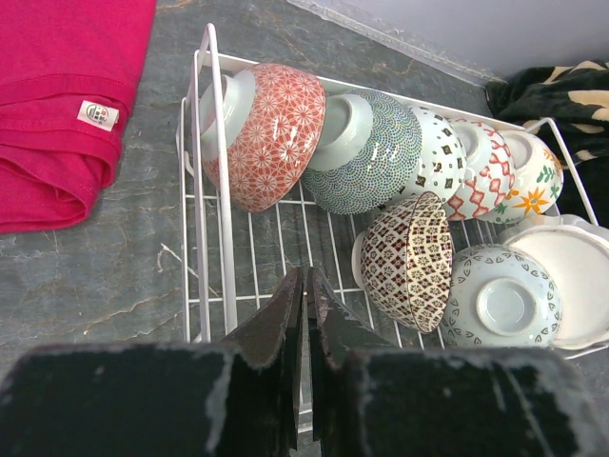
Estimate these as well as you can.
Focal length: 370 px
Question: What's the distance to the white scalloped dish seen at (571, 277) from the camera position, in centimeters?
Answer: Approximately 34.3 centimeters

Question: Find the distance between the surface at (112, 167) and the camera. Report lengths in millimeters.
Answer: Approximately 297 millimeters

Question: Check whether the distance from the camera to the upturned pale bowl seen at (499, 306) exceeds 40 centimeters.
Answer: No

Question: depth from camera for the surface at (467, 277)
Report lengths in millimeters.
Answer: Approximately 333 millimeters

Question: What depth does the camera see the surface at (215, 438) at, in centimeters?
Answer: Approximately 3.5 centimeters

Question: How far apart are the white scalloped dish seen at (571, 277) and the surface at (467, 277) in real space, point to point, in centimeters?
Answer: Approximately 10.3 centimeters

